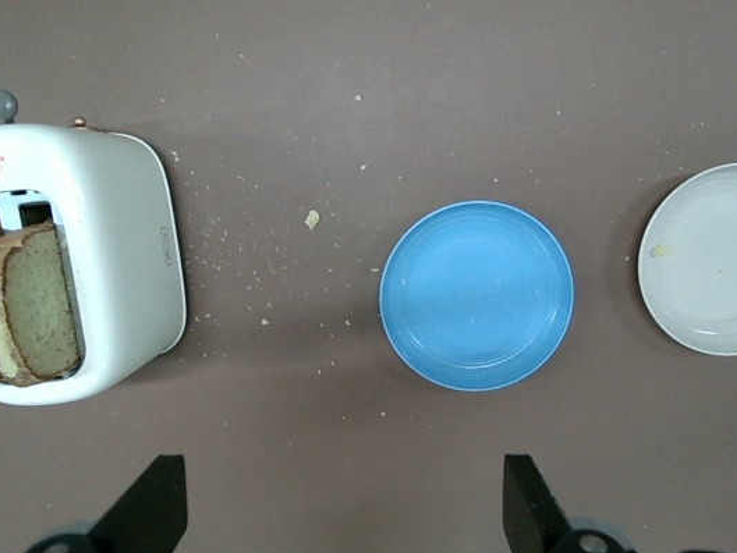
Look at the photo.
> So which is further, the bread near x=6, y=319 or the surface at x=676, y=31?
the surface at x=676, y=31
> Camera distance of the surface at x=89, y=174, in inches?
16.7 inches
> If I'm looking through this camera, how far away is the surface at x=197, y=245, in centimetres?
57.8 centimetres
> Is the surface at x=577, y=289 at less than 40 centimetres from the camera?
no
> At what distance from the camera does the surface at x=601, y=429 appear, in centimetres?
59.8 centimetres
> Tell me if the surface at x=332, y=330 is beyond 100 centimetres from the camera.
no
